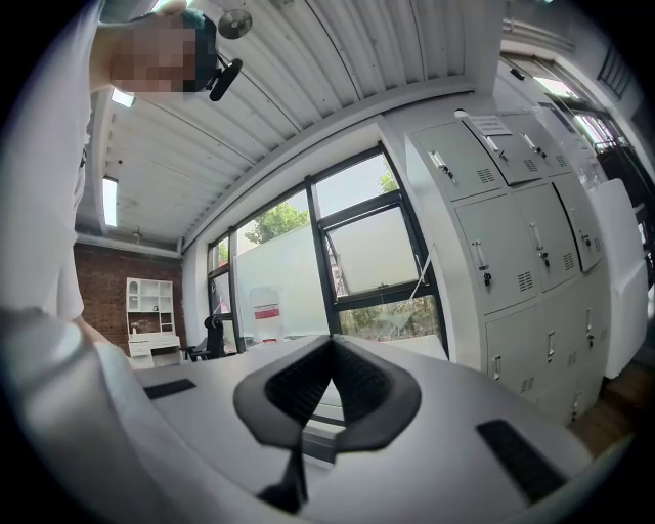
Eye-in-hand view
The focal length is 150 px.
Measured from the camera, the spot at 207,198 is 2.05 m away.
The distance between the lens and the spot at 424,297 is 1.19 m.
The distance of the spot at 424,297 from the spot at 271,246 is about 1.88 m.
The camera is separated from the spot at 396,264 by 1.41 m.
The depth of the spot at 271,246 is 2.04 m.
